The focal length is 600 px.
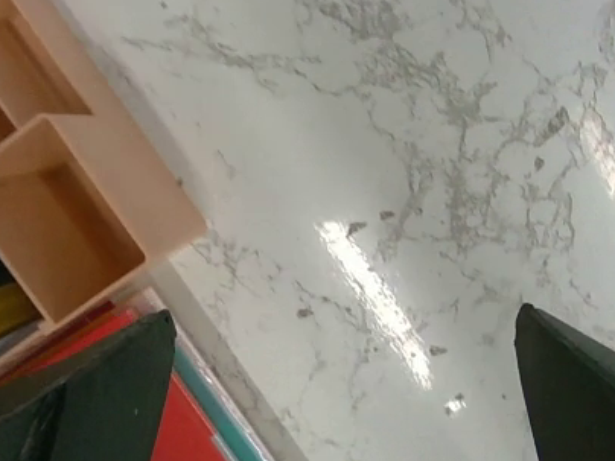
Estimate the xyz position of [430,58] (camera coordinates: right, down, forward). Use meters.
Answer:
(0.069, -0.097, 0.335)

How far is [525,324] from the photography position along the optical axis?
13.7 centimetres

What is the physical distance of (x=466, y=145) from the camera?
34.0 centimetres

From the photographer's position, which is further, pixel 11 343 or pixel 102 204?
pixel 102 204

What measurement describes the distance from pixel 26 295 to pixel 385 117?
0.214 metres

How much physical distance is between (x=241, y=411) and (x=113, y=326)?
0.348 ft

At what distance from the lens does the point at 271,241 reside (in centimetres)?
36.6

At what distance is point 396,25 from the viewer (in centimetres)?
33.4

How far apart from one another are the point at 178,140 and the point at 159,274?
0.084 m

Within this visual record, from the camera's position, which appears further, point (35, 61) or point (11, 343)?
point (35, 61)

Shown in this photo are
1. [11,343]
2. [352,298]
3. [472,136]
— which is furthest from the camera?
[352,298]

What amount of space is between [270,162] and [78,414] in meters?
0.270

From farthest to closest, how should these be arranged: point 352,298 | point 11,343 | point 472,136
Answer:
point 352,298, point 472,136, point 11,343

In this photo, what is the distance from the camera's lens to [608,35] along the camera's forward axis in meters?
0.318

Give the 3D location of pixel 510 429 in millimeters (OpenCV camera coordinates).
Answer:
(128, 126, 365)

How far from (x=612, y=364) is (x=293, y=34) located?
0.286 meters

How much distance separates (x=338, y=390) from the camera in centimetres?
37.7

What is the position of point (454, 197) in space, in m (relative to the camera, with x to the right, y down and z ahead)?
(0.086, -0.020, 0.346)

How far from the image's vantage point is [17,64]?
0.340 meters

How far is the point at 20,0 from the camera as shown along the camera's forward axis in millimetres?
325

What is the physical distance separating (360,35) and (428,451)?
259mm

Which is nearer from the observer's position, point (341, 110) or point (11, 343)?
point (11, 343)

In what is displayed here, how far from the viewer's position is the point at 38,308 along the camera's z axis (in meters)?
0.294
